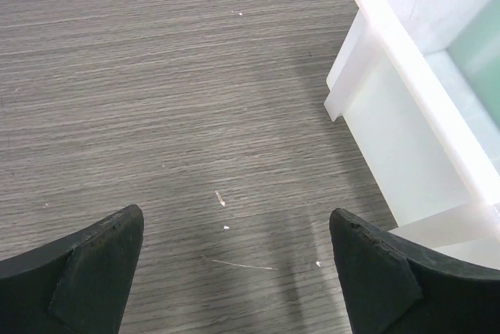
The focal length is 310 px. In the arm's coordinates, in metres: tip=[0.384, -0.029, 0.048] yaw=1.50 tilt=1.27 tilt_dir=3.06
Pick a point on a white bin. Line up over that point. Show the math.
White bin: pixel (434, 138)
Where the gripper would land: (235, 229)
Gap right in the image ≈ 0.084 m
Gap up in the image ≈ 0.025 m
Image right, in the arm's axes = (cos(yaw), sin(yaw)) = (cos(1.50), sin(1.50)) = (0.071, 0.997)
Image up, in the arm's axes = (-sin(yaw), cos(yaw)) = (-0.997, 0.071)
Move = gap right × image right + gap up × image up = 0.084 × (0.071, 0.997) + 0.025 × (-0.997, 0.071) = (-0.019, 0.086) m
New position = tip + move = (0.384, -0.029) + (-0.019, 0.086) = (0.365, 0.057) m
Distance to move = √((-0.019)² + 0.086²) = 0.088 m
Lined up to begin with (within 0.02 m)? 0.088 ≥ 0.02, so no
